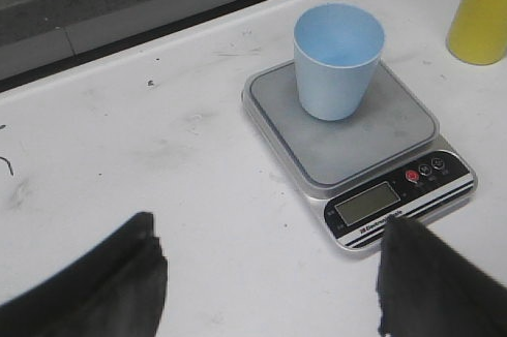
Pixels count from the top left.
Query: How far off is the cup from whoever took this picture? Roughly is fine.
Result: Roughly 0.44 m
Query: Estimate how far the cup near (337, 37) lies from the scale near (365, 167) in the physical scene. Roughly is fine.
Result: Roughly 0.12 m
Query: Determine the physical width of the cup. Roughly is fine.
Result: Roughly 0.07 m
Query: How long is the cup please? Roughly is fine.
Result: Roughly 0.10 m
